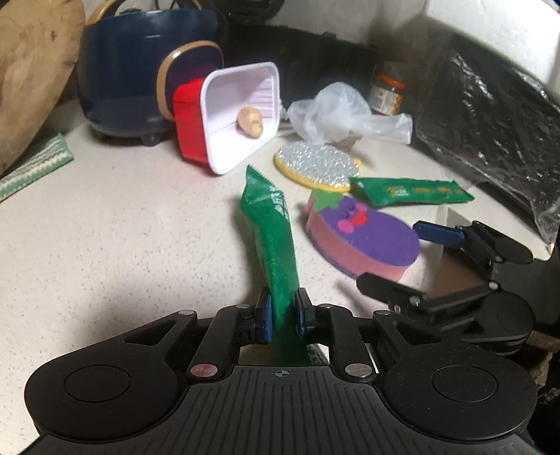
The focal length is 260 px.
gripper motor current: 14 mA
Q1. How far does the camera sit from the speckled counter near x=122, y=228?
A1. 20.8 cm

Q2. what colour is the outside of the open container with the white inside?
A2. it's red on the outside.

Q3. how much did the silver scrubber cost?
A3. i can't tell what it cost from a photo.

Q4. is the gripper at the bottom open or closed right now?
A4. it's closed, with its jaws pinched around something.

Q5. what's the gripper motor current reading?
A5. the gripper motor current is 14 mA.

